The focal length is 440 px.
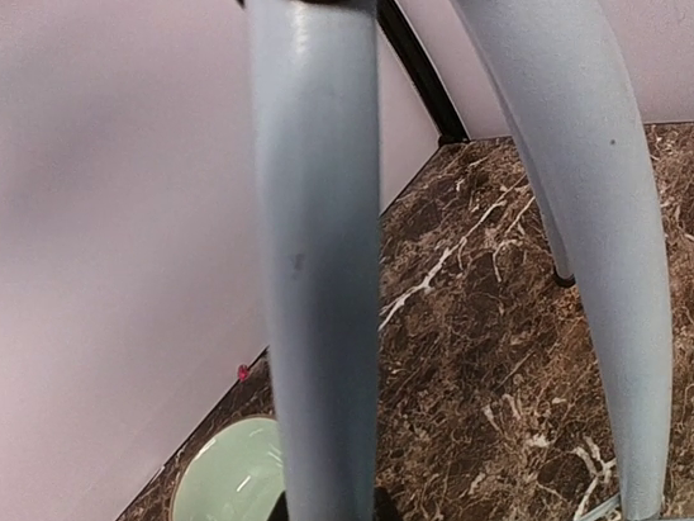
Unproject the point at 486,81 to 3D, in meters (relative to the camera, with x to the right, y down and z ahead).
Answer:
(0.215, -0.272, 0.605)

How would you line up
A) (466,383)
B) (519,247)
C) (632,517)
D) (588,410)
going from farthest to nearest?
1. (519,247)
2. (466,383)
3. (588,410)
4. (632,517)

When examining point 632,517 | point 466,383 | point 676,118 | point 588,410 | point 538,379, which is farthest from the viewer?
point 676,118

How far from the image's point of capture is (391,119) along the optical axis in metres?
0.635

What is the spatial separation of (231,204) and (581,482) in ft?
1.420

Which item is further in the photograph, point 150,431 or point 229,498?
point 150,431

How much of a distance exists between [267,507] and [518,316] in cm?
24.0

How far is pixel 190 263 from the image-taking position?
1.497ft

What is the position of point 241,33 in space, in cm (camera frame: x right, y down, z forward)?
(-12.7, -28.0, 47.5)

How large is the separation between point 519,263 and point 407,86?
1.312ft

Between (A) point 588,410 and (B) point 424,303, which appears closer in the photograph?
(A) point 588,410

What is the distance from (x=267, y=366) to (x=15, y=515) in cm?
35.2

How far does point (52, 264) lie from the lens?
1.195 feet

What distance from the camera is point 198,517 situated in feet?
0.877

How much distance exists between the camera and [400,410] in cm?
31.9

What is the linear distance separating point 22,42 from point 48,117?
0.304 feet

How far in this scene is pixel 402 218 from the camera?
546 mm

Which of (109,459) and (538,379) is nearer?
(538,379)

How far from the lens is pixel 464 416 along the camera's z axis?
0.284 meters

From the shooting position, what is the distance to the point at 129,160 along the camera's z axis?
0.409 m

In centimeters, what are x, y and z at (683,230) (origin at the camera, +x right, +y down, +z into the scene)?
(27.5, -2.7, 28.2)

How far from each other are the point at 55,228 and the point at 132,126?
5.30 inches

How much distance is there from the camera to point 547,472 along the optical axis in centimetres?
21.8
